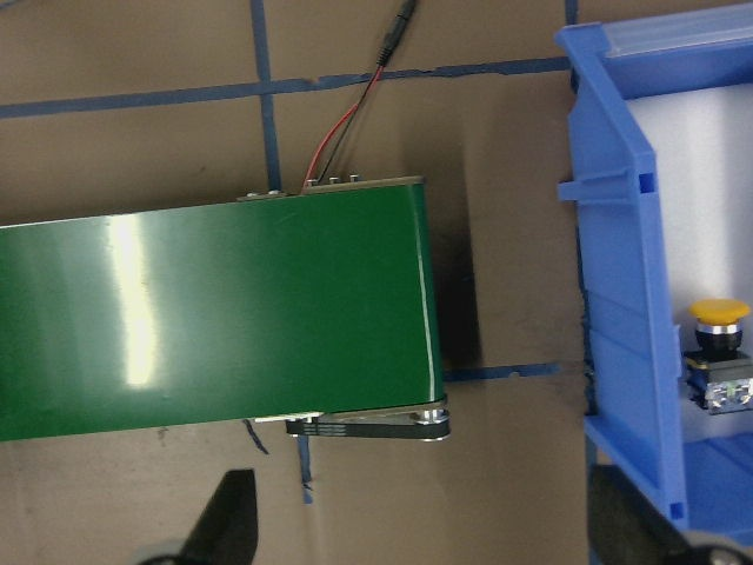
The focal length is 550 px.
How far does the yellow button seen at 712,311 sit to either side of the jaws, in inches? right: 8.7 inches
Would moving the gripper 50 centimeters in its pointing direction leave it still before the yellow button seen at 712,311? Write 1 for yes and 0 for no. 0
